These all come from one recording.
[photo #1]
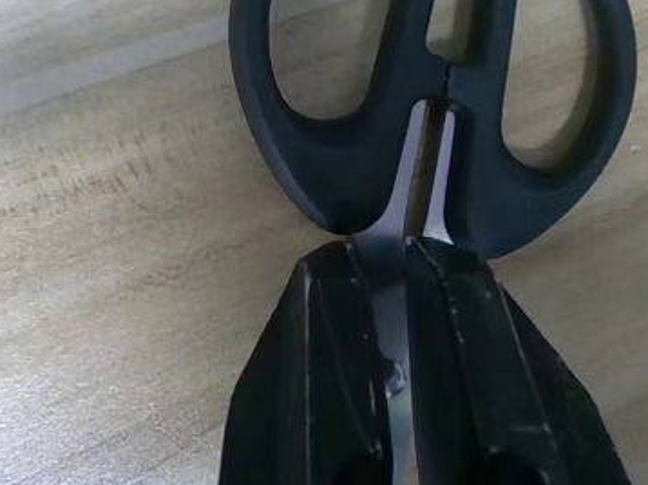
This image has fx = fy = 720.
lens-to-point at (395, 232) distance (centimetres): 10
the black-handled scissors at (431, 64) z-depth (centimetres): 11
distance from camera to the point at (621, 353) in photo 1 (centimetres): 12
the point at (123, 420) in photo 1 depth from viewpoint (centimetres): 11
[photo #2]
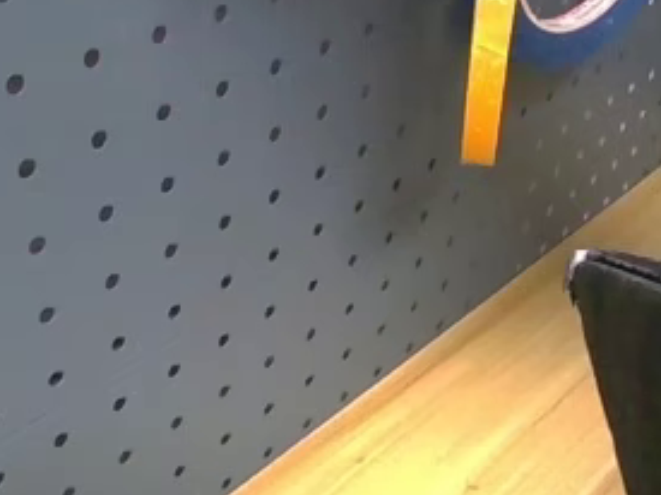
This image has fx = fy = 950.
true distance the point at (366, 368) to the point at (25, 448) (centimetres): 18
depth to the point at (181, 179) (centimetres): 29
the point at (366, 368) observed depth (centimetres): 43
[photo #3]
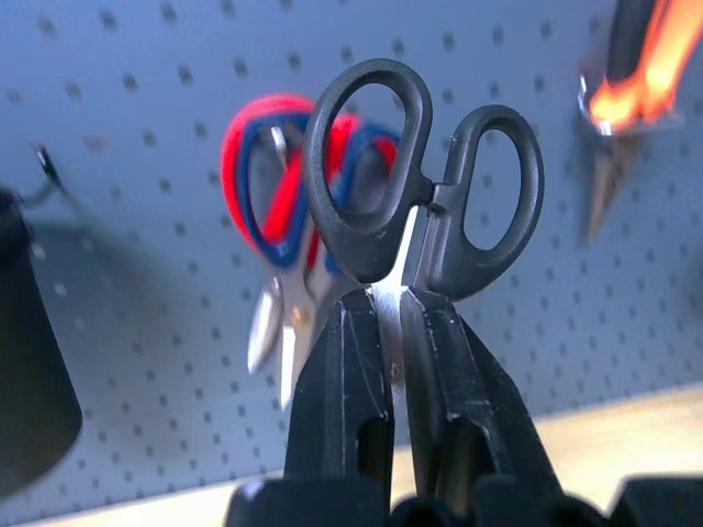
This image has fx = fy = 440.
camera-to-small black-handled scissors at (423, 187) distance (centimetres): 11
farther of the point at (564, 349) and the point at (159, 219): point at (564, 349)
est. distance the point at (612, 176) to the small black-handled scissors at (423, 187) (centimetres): 19
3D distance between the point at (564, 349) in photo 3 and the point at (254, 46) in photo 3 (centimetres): 29
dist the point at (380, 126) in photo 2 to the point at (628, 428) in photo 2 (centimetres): 27
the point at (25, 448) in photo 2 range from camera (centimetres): 28
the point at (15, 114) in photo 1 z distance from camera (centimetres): 10
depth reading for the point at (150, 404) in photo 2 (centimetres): 32
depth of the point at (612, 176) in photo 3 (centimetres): 24
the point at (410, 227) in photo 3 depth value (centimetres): 11
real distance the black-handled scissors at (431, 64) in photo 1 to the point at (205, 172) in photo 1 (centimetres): 4
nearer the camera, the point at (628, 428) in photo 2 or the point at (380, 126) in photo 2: point at (628, 428) in photo 2
